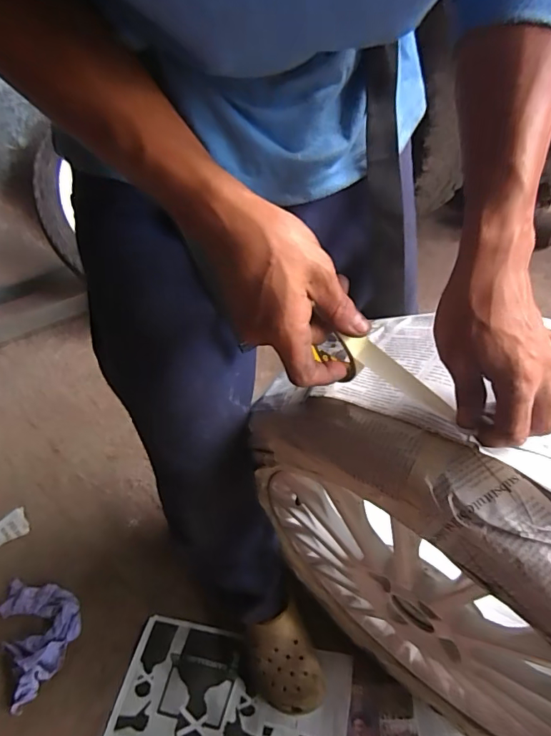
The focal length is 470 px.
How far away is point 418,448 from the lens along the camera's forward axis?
325mm

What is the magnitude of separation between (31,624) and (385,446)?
33.63 inches

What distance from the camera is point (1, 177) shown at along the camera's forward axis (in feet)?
5.03

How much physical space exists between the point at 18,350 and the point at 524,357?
157.3 centimetres

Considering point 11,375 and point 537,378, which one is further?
point 11,375

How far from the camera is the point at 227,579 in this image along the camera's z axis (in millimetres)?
626

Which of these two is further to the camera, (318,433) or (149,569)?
(149,569)

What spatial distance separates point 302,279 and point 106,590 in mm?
865

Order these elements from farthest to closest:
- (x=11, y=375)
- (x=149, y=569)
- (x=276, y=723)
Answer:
(x=11, y=375)
(x=149, y=569)
(x=276, y=723)

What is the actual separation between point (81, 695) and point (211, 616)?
24.5cm

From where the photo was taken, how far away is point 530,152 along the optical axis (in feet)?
0.89

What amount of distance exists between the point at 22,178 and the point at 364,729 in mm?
1743

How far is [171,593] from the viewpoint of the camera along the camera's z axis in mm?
880

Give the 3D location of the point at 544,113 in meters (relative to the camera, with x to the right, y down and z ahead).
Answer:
(0.153, -0.143, 0.274)

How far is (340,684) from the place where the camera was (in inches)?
28.31

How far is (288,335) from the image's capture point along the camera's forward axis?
27.5 centimetres

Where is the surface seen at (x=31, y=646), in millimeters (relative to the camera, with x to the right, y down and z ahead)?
(-437, 499, 818)

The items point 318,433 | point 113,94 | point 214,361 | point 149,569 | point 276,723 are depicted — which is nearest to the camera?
point 113,94

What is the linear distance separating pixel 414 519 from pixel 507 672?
0.24 metres

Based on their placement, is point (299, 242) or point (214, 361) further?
point (214, 361)

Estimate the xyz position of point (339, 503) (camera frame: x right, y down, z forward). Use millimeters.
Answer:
(64, 136, 460)

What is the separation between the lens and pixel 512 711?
0.47 meters

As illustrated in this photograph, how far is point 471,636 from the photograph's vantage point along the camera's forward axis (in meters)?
0.43
